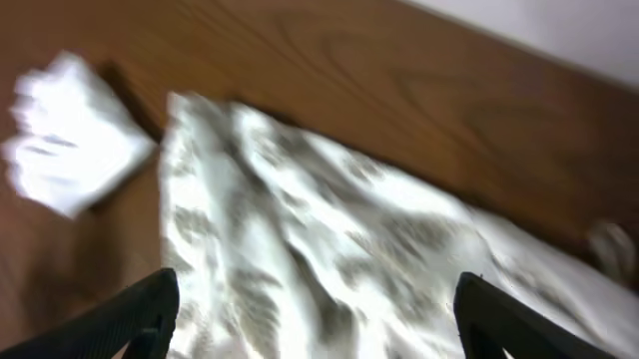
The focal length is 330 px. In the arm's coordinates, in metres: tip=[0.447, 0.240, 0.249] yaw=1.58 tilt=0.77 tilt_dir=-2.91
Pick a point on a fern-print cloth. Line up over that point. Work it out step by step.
Fern-print cloth: pixel (320, 249)
Where the gripper would land: (369, 289)
Gap right in the picture ≈ -0.047 m
Gap up in the picture ≈ 0.038 m
Picture right, in the arm's axes = (cos(yaw), sin(yaw)) = (cos(1.58), sin(1.58)) = (-0.009, 1.000)
Picture up, in the arm's axes = (-sin(yaw), cos(yaw)) = (-1.000, -0.009)
Move = gap right × picture right + gap up × picture up = -0.047 × (-0.009, 1.000) + 0.038 × (-1.000, -0.009) = (-0.038, -0.047) m
New position = tip + move = (0.447, 0.240) + (-0.038, -0.047) = (0.409, 0.193) m
Distance to move = √((-0.038)² + (-0.047)²) = 0.060 m
Lined up before the move (within 0.02 m)? 0.060 ≥ 0.02, so no
